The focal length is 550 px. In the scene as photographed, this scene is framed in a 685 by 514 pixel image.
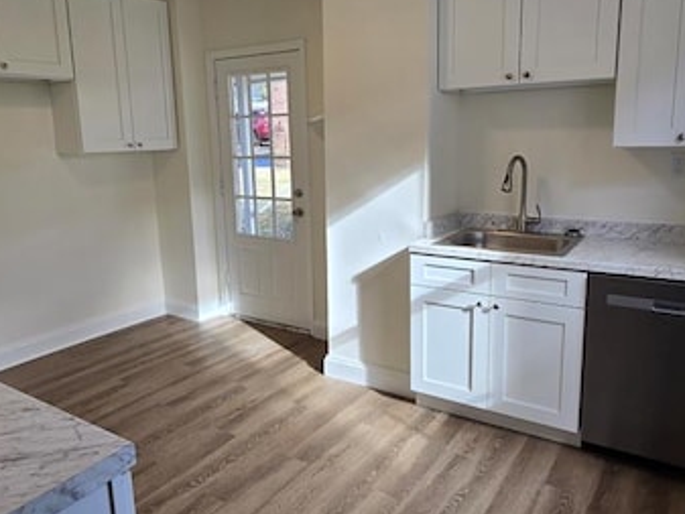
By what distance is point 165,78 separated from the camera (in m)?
3.98

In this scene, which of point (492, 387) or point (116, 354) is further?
point (116, 354)

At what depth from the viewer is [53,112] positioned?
3.65 metres

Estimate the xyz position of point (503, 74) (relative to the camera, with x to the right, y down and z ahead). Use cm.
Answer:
(77, -88, 259)

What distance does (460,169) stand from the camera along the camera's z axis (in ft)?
10.2

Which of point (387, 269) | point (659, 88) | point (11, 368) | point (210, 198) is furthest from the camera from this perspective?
point (210, 198)

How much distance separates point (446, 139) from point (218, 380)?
192 centimetres

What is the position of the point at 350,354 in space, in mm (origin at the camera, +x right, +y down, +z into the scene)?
(50, 562, 3284)

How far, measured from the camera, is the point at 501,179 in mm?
2998

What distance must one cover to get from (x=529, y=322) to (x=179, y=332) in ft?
8.71

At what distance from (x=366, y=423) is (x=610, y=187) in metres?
1.69

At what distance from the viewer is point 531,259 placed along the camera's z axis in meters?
2.41

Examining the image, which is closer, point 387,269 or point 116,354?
point 387,269

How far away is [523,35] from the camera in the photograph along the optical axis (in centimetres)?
250

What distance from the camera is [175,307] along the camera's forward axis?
4531mm

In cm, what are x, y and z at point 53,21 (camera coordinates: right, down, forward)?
(-175, -144, 330)

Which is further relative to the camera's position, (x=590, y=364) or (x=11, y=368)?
(x=11, y=368)

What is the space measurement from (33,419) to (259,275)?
3292 mm

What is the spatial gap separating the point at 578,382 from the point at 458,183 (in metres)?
1.23

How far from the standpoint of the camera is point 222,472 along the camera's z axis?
8.04ft

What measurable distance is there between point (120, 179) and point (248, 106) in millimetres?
1111

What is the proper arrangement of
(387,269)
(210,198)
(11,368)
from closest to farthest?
(387,269) → (11,368) → (210,198)

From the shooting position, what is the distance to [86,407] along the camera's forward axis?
3.07 m
